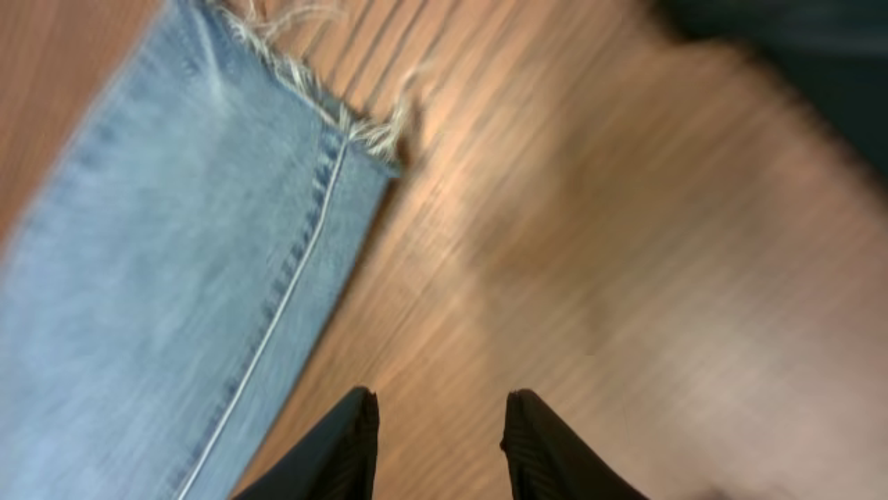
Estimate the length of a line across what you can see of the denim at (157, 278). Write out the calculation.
Real span ≈ 15.9 cm
Endpoints: (30, 208), (305, 361)
Apparent span = √((305 - 30)² + (361 - 208)²) = 315 px
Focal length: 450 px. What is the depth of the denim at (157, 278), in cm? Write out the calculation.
Depth = focal length · real span / apparent span = 450 · 15.9 / 315 = 22.7 cm
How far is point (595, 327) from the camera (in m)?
0.178
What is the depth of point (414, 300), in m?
0.191
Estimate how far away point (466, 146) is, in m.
0.172
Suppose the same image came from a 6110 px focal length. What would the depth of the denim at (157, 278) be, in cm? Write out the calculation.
Depth = focal length · real span / apparent span = 6110 · 15.9 / 315 = 308.4 cm
